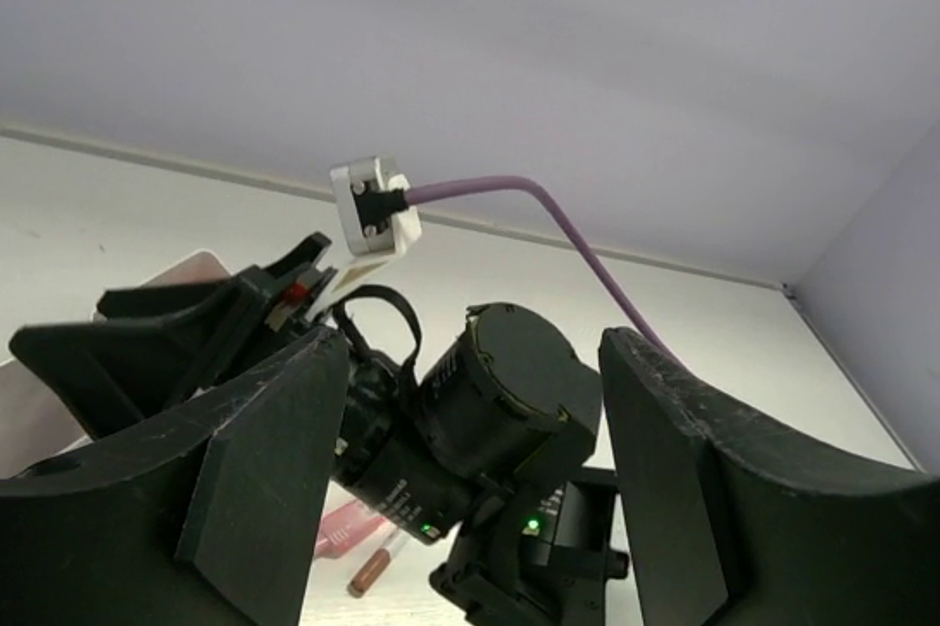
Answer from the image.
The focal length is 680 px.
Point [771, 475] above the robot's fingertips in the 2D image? No.
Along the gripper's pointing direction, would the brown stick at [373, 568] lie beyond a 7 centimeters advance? no
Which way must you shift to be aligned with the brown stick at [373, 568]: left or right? Left, judging by the image.
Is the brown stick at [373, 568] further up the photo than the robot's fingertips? No.
